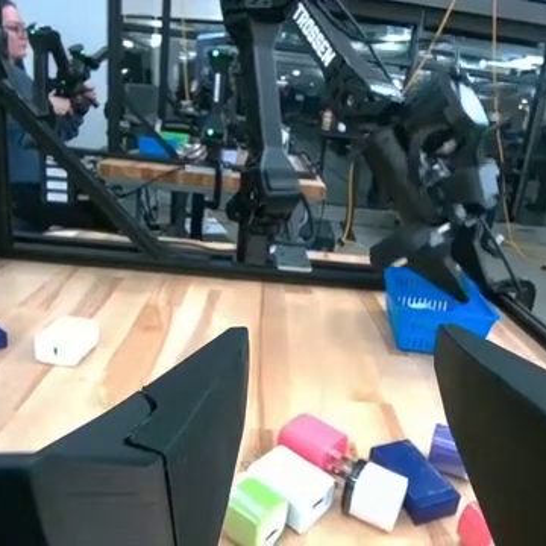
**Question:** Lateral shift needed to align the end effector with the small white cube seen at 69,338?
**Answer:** Left by 9 inches.

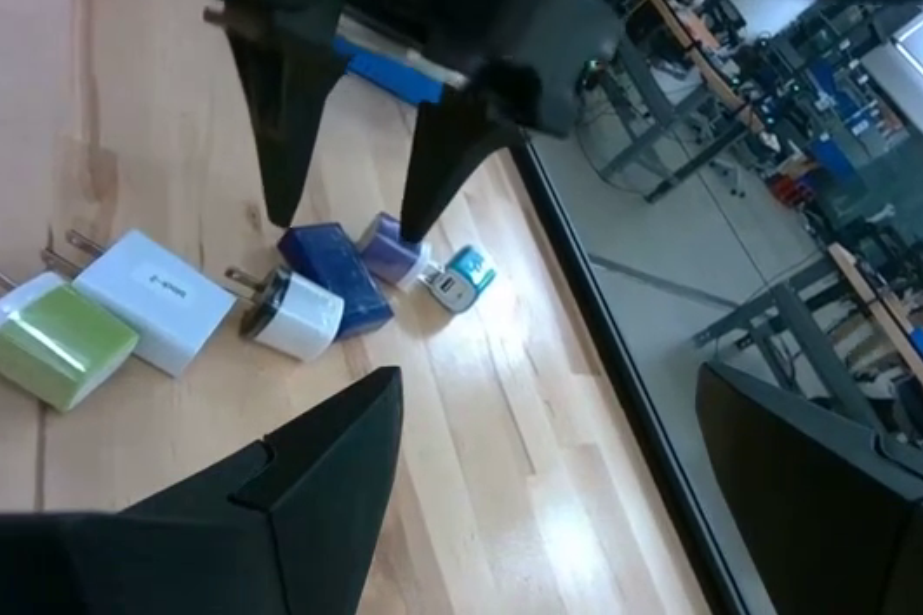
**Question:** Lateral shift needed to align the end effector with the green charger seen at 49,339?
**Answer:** Left by 6 inches.

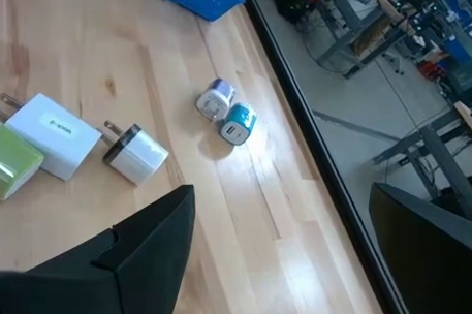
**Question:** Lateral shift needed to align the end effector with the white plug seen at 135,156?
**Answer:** Left by 4 inches.

